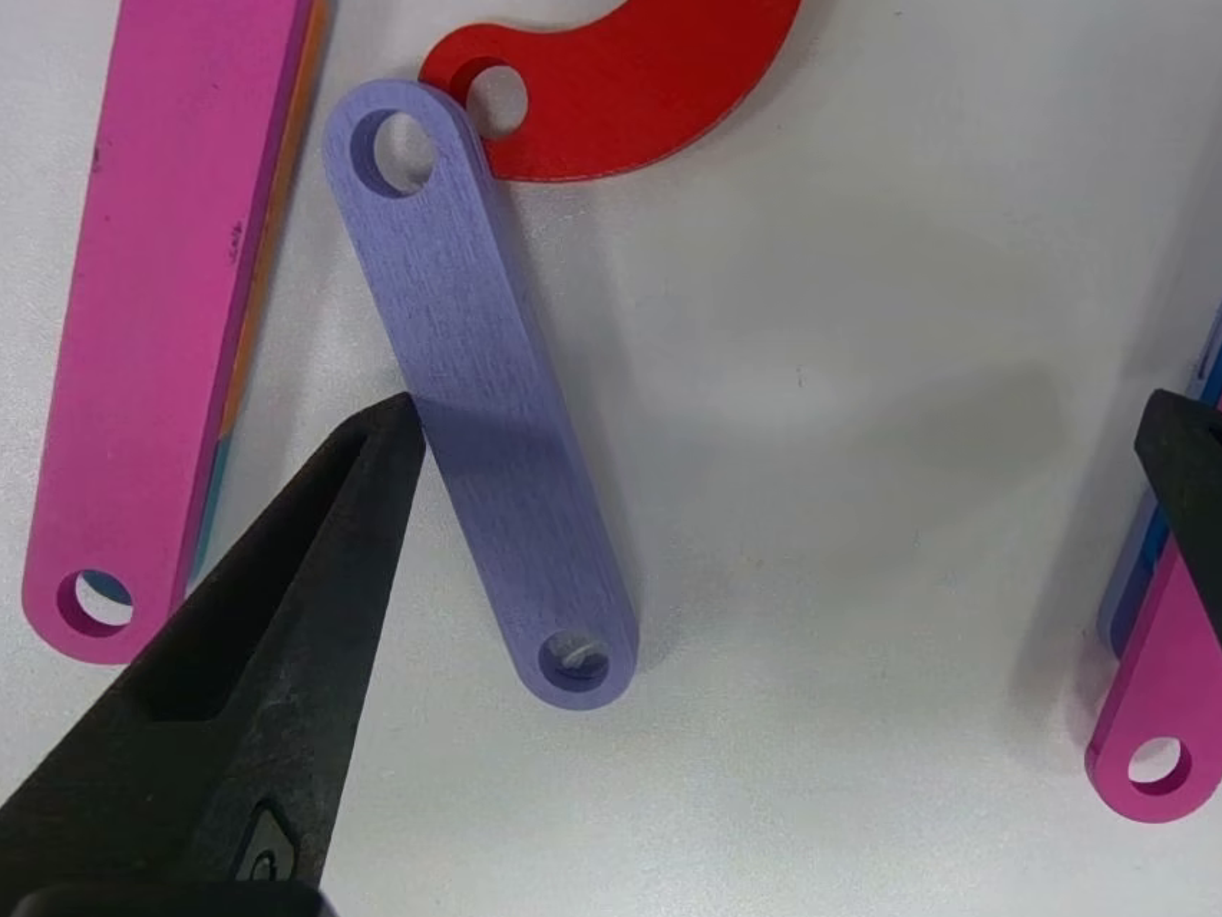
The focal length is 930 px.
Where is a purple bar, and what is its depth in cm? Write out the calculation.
Position in the image: (481, 395)
Opposite edges: (376, 81), (611, 701)
Size in pixels = sqrt((611 - 376)^2 + (701 - 81)^2) = 663 px
Real size: about 8.8 cm
Depth = focal length * real size / size in pixels = 930 * 8.8 / 663 = 12.3 cm
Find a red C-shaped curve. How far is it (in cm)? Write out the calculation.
Position in the image: (643, 79)
Opposite edges: (614, 8), (670, 154)
Size in pixels = sqrt((670 - 614)^2 + (154 - 8)^2) = 156 px
Real size: about 1.9 cm
Depth = focal length * real size / size in pixels = 930 * 1.9 / 156 = 11.3 cm
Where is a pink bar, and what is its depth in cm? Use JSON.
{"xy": [175, 283], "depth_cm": 11.5}
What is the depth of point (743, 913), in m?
0.150
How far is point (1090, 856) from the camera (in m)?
0.150
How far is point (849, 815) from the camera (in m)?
0.147
